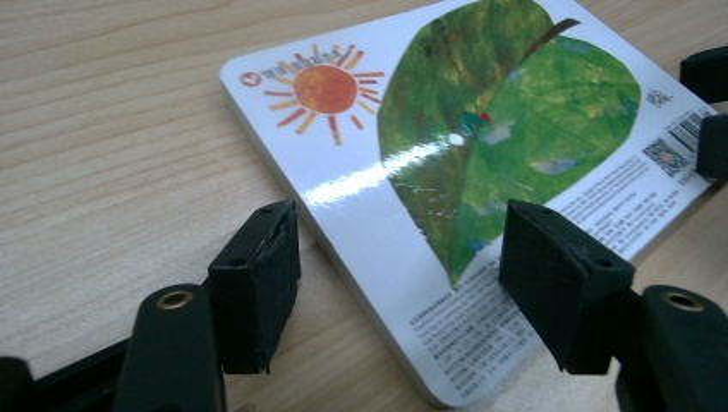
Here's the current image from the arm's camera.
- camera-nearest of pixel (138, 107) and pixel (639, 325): Pixel (639, 325)
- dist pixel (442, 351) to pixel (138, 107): 12.3 centimeters
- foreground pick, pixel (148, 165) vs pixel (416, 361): Pixel (416, 361)
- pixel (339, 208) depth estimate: 9.7 centimeters
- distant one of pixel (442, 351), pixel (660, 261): Pixel (660, 261)
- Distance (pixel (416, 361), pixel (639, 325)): 5.0 centimeters
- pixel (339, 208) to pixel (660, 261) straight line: 12.3 centimeters
